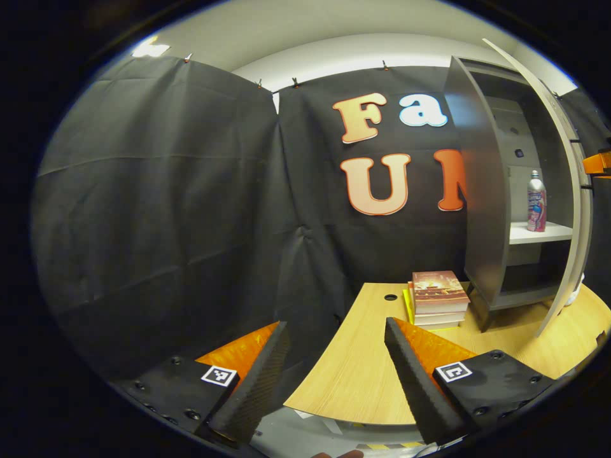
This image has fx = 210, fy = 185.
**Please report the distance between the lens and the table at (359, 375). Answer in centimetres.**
36.9

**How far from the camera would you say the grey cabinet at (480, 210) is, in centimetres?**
44.7

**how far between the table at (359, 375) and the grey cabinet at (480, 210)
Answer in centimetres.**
63.9

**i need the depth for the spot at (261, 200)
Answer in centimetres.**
88.4

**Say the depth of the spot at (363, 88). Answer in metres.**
0.817

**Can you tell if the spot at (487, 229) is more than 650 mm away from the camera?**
No

